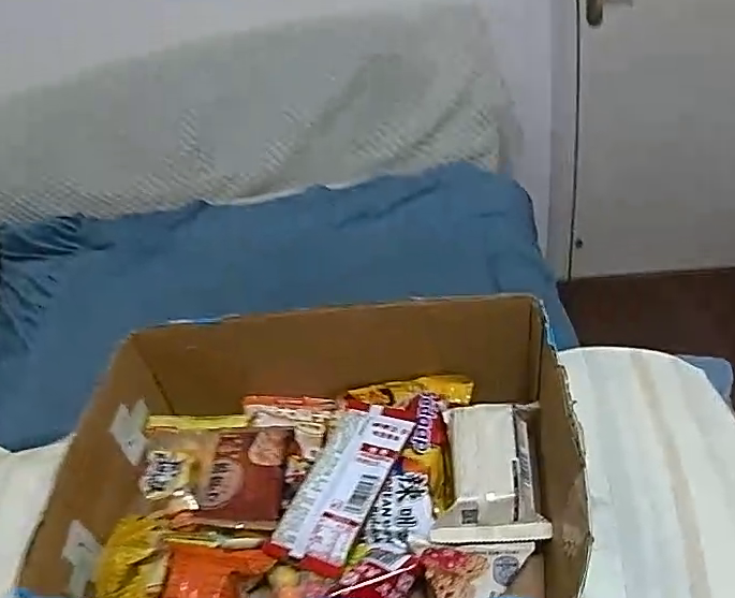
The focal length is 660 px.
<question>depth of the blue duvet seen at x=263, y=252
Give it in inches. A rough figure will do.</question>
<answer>58</answer>
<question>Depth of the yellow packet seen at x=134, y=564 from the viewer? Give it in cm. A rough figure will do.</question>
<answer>39</answer>
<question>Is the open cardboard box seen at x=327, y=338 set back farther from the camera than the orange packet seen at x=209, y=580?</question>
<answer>Yes</answer>
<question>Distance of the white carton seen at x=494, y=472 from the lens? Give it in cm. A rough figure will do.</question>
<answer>41</answer>
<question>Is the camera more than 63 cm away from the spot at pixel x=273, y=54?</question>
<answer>Yes</answer>
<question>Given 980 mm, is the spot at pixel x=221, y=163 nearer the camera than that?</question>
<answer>No</answer>
